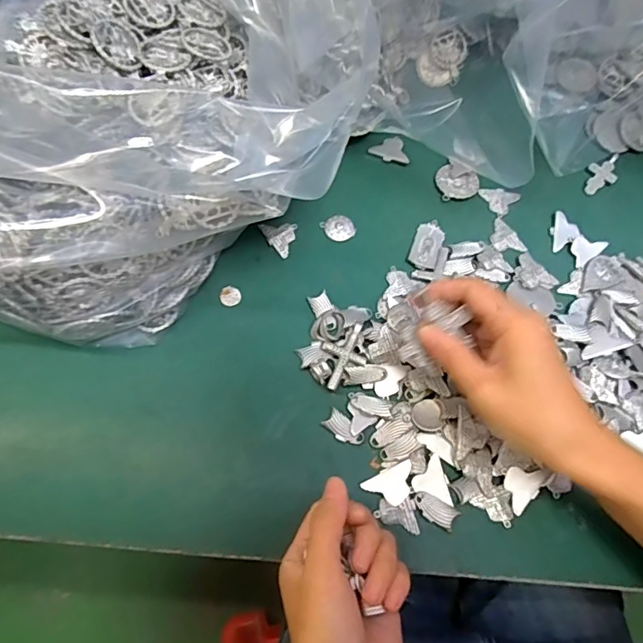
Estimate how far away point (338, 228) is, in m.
0.416
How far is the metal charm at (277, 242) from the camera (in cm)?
40.7
